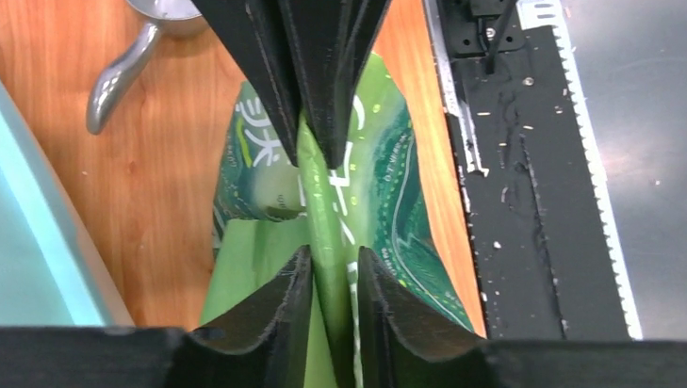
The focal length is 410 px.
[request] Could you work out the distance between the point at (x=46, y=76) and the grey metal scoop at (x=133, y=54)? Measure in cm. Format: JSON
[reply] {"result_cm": 9.2}
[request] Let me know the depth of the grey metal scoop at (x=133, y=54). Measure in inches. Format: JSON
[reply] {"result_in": 11.7}
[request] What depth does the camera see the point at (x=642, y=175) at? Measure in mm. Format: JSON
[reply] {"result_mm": 361}
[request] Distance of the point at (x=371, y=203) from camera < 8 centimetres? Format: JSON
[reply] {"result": false}
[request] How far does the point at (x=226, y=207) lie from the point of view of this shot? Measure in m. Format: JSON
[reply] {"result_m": 0.212}
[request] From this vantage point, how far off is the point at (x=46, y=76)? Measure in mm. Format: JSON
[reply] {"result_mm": 326}
